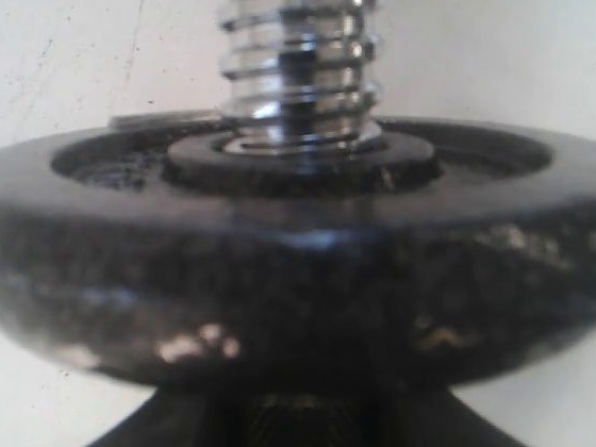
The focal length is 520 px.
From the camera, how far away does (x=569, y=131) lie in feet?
0.540

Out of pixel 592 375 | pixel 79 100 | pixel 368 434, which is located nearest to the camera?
pixel 368 434

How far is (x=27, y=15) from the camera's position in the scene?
5.07 inches

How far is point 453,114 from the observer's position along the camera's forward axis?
0.158 meters

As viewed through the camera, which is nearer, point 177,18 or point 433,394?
point 433,394

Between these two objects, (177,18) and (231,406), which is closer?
(231,406)

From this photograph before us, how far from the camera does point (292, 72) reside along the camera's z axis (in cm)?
8.6

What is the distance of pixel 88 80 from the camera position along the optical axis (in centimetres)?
13.2

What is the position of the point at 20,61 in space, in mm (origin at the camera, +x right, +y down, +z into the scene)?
(-69, -40, 129)

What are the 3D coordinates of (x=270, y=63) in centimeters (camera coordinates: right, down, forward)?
(-0.5, -2.7, 8.6)

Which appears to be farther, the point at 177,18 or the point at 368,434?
the point at 177,18

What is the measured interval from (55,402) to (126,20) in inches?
4.17

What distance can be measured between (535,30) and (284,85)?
0.112 metres

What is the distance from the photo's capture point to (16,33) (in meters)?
0.129

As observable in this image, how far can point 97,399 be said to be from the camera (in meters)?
0.149

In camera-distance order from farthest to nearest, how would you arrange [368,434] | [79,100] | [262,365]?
[79,100] → [368,434] → [262,365]

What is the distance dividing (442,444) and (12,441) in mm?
130

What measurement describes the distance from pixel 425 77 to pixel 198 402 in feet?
0.383

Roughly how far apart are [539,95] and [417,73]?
0.130 feet

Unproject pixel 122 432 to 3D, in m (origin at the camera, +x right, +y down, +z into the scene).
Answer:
(-0.023, 0.028, 0.071)

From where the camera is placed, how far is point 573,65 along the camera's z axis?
164 mm

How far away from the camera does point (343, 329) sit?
0.061m

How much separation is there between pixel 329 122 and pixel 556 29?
0.113 m
